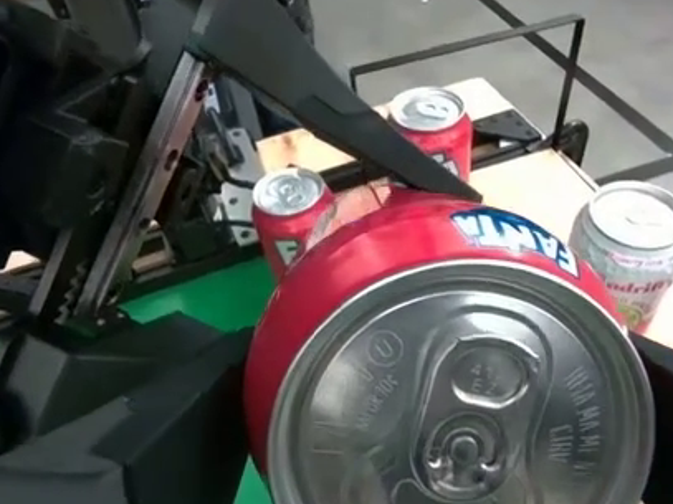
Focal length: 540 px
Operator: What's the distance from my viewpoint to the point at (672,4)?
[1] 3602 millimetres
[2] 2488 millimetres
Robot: [2] 2488 millimetres
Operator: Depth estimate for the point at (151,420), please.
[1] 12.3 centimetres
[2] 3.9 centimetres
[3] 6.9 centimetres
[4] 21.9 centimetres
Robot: [3] 6.9 centimetres
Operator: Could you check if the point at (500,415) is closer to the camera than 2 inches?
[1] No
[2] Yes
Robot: [1] No
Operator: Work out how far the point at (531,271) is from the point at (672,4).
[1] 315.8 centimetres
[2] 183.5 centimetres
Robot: [1] 315.8 centimetres
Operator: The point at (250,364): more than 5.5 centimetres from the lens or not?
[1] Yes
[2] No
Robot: [1] Yes
